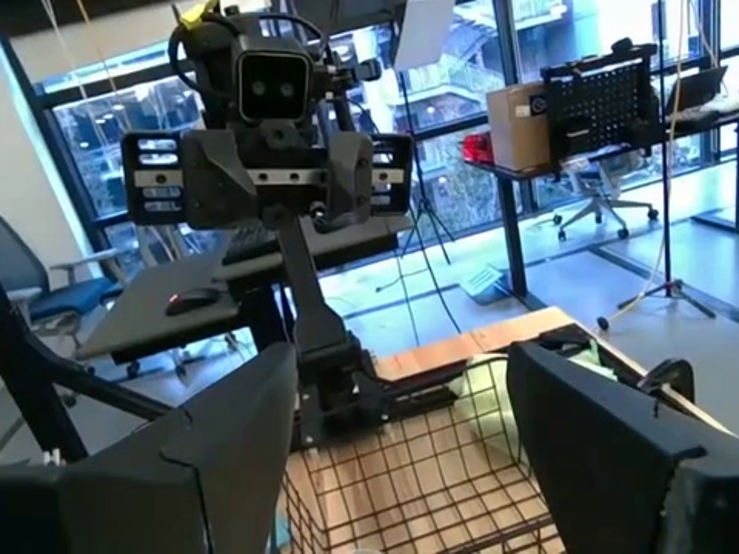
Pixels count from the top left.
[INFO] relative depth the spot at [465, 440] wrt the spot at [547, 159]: -5.5 feet.
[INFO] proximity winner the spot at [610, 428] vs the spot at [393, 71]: The spot at [610, 428].
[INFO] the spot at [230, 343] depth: 10.3 feet.
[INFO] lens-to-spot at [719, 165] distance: 12.7 feet.
